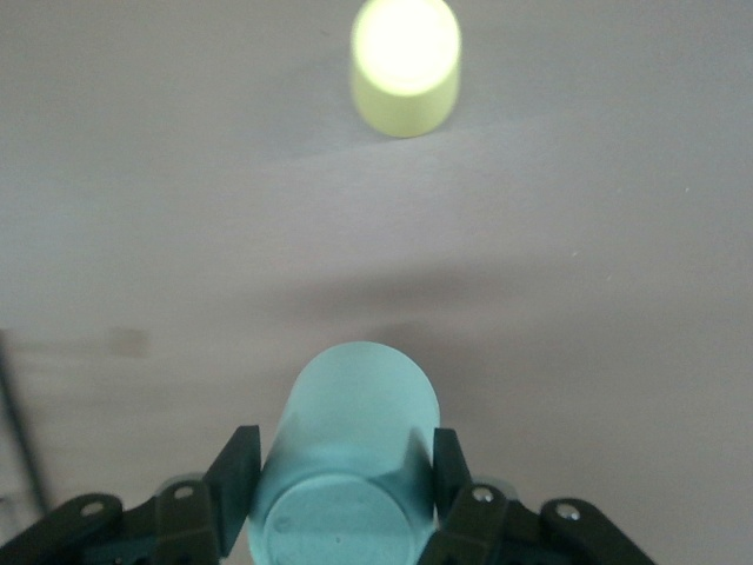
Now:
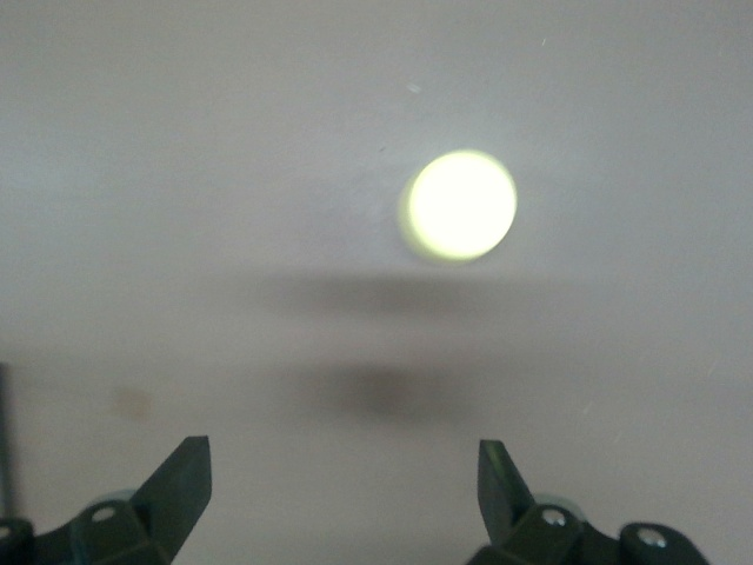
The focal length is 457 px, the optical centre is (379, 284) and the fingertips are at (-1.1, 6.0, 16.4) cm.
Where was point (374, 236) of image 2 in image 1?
[336, 120]
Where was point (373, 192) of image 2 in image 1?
[326, 77]
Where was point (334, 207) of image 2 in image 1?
[292, 101]
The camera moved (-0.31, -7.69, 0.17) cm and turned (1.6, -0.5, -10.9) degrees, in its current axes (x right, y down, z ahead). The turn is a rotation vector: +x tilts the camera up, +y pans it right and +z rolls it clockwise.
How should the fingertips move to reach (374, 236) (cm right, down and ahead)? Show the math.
Match in image 1: (336, 120)
Lens distortion: small
Corrected for the turn = (336, 120) rotated by (-1.6, 0.5, 10.9) degrees = (371, 130)
Shift in y = 130 - 236 = -106 px
Pixels from centre = 130 - 284 = -154 px
Depth = (focal length * move down - pixels from centre * move ahead) / shift = (457 * (-7.69) - (-154) * 0.17) / (-106) = (-3514.33 - (-26.18)) / (-106) = -3488.15 / (-106) = 32.9 cm
Right of the camera = (x - centre x) * depth / focal length = (374 - 379) * 32.9 / 457 = -0.4 cm
Down from the camera = (y - centre y) * depth / focal length = (236 - 284) * 32.9 / 457 = -3.5 cm
Offset = (right, down, depth) - fingertips = (-0.4, -3.5, 32.9) - (-1.1, 6.0, 16.4) = (0.7, -9.5, 16.5) cm
Would closing now pinch that exact spot? no
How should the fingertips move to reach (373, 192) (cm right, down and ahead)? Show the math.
Match in image 1: (326, 77)
Lens distortion: small
Corrected for the turn = (326, 77) rotated by (-1.6, 0.5, 10.9) degrees = (369, 86)
Shift in y = 86 - 192 = -106 px
Pixels from centre = 86 - 284 = -198 px
Depth = (focal length * move down - pixels from centre * move ahead) / shift = (457 * (-7.69) - (-198) * 0.17) / (-106) = (-3514.33 - (-33.66)) / (-106) = -3480.67 / (-106) = 32.8 cm
Right of the camera = (x - centre x) * depth / focal length = (373 - 379) * 32.8 / 457 = -0.4 cm
Down from the camera = (y - centre y) * depth / focal length = (192 - 284) * 32.8 / 457 = -6.6 cm
Offset = (right, down, depth) - fingertips = (-0.4, -6.6, 32.8) - (-1.1, 6.0, 16.4) = (0.7, -12.6, 16.4) cm
Would closing now pinch that exact spot? no
